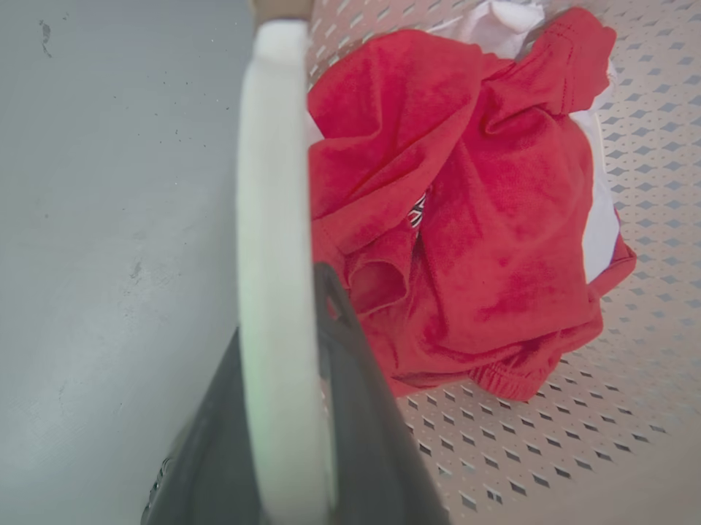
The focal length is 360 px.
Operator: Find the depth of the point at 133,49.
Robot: approx. 400 millimetres
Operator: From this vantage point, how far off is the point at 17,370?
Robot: approx. 381 millimetres
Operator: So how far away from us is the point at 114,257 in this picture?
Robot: approx. 408 millimetres
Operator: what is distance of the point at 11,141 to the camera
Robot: approx. 366 millimetres
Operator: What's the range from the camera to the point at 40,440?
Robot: approx. 382 millimetres
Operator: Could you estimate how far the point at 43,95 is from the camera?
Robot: approx. 372 millimetres
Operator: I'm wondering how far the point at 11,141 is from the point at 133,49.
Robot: approx. 183 millimetres
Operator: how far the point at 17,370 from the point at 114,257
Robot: approx. 177 millimetres
